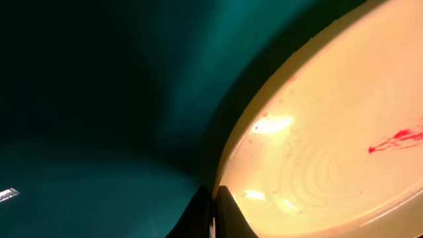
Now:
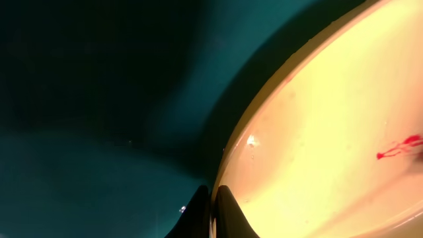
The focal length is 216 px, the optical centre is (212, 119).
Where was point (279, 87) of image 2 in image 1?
moved
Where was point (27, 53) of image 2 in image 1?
out of view
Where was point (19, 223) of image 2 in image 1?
out of view
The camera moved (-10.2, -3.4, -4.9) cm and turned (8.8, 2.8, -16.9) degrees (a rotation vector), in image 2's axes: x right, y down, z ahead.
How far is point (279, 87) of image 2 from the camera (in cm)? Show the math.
Match in image 1: it moved, so can't triangulate
Depth by eye ≈ 8.3 cm
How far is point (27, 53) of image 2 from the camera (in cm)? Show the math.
Match in image 1: out of view, so can't triangulate
Depth by eye ≈ 6.3 cm
